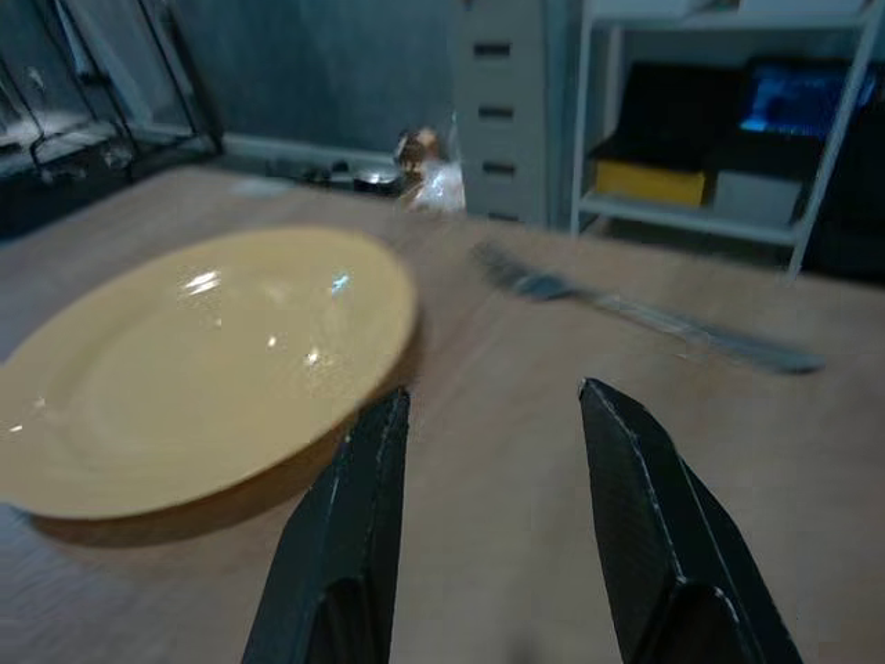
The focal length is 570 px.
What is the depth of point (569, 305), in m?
0.262
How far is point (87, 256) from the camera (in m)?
0.373
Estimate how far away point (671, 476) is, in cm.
7.5
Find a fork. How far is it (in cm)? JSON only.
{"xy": [650, 317], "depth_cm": 24.8}
